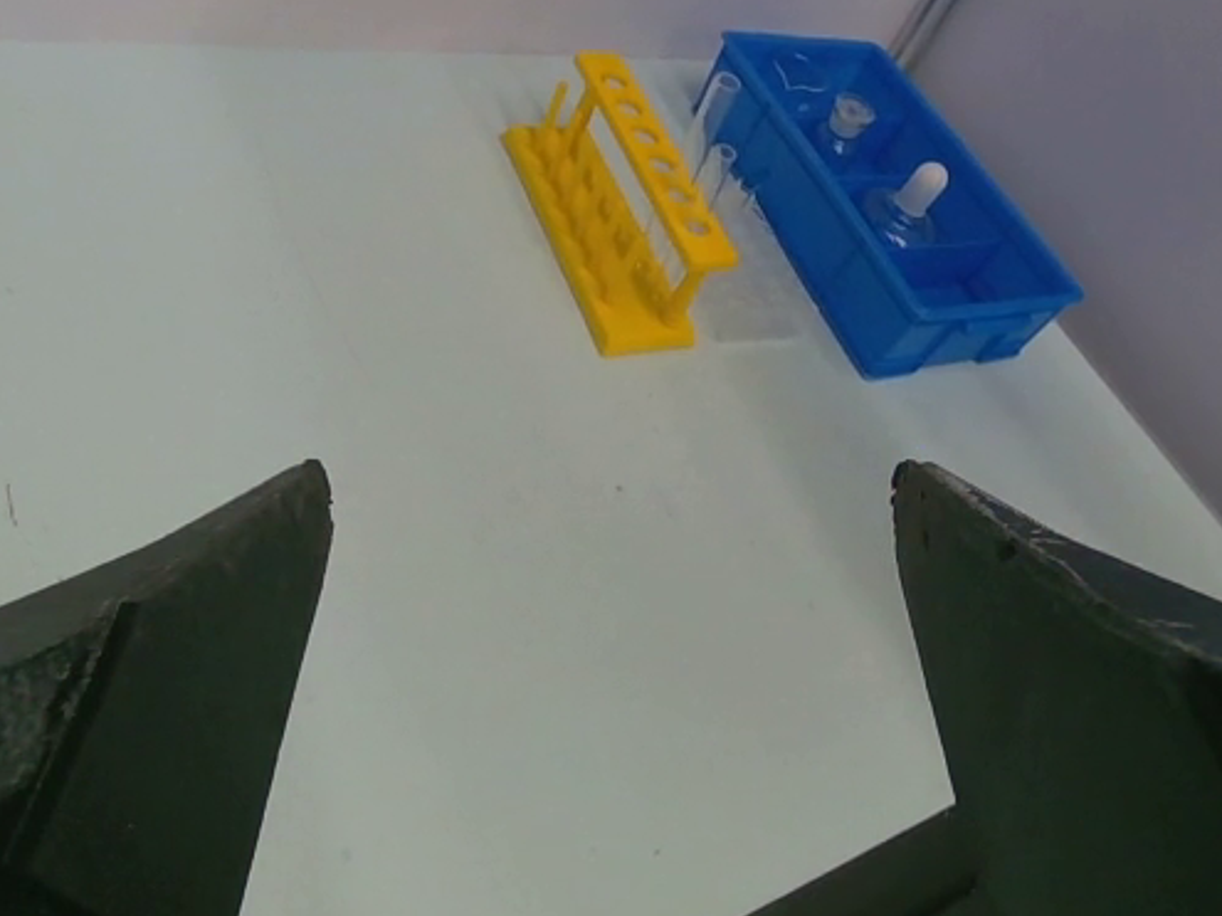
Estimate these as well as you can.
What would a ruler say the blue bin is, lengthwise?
~37.0 cm
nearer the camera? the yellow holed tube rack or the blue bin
the yellow holed tube rack
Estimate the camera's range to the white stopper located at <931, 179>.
~79.6 cm
